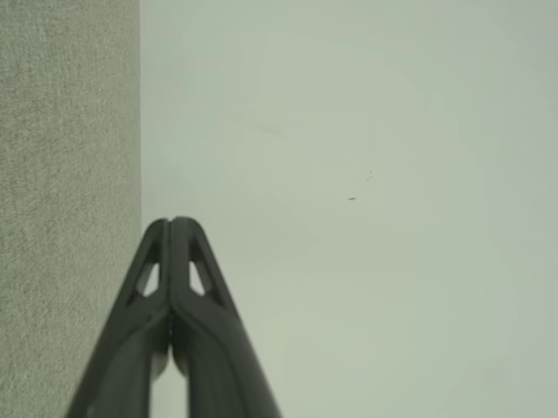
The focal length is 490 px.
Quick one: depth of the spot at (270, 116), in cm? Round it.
36
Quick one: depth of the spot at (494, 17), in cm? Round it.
32
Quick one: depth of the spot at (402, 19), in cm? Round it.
33
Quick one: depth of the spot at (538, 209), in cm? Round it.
34
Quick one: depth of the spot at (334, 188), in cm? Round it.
36
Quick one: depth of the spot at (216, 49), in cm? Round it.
37
